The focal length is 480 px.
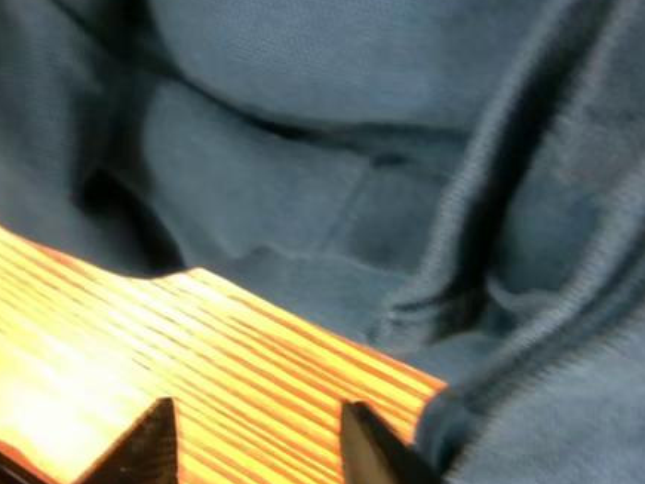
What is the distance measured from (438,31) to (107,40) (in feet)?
0.224

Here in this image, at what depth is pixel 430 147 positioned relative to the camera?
101 mm

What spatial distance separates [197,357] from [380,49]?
0.447 ft

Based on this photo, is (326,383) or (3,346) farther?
(3,346)

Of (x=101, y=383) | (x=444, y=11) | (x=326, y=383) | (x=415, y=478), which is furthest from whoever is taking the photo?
(x=101, y=383)

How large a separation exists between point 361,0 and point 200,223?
0.064m

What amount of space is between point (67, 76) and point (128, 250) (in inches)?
1.90

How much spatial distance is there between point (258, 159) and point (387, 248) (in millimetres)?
35

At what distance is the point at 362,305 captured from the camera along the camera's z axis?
0.128m

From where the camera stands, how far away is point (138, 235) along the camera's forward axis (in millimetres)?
128

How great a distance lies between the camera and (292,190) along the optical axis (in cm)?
10.8

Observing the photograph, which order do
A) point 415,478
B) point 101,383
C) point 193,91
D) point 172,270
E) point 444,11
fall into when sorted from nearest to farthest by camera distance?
point 415,478, point 444,11, point 193,91, point 172,270, point 101,383

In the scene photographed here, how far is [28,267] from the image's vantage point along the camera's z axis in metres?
0.195

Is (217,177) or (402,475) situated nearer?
(402,475)

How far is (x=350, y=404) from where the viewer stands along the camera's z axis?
0.089 meters

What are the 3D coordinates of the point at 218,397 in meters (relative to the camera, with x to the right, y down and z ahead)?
(-0.042, 0.063, 0.190)

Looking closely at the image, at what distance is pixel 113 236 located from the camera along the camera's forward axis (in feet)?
0.401

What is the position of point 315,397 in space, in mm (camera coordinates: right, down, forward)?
(-3, 56, 174)

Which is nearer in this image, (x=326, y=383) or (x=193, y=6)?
(x=193, y=6)

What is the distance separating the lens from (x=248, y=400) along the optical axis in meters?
0.185

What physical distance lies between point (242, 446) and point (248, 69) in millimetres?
157

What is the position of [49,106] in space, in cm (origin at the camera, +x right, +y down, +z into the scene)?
(-5.9, -3.0, 9.8)

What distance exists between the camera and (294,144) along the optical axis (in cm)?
10.7
